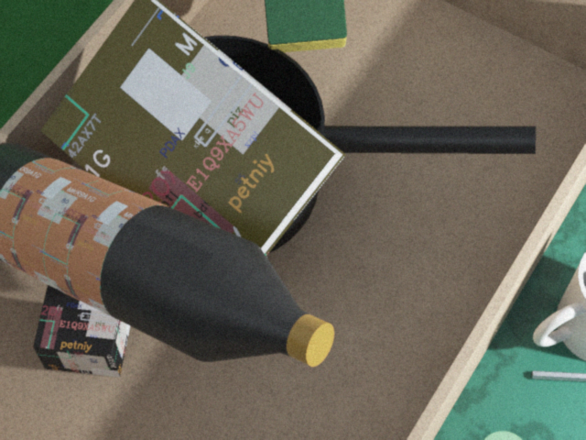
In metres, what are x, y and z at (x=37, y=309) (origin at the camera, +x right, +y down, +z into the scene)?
(-0.212, 0.074, 0.973)

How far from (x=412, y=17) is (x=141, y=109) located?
34.2 cm

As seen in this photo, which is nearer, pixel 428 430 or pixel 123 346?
pixel 428 430

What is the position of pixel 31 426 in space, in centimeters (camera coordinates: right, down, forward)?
(-20.7, 16.3, 92.7)

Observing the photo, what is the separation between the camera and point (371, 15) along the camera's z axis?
111.2 centimetres

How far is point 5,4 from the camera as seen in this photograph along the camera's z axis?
4.923 ft

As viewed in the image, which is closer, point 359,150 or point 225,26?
point 359,150

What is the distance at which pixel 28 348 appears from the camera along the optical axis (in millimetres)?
957

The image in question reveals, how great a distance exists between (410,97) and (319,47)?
0.124 m

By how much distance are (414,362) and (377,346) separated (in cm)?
3.2

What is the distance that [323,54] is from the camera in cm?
109.1

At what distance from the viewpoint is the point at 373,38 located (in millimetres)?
1100

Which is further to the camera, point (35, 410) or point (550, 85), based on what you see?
point (550, 85)

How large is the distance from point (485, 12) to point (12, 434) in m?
0.569

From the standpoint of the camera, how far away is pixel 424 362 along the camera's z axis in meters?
0.952

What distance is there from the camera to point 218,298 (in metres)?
0.759

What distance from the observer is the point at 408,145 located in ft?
3.041
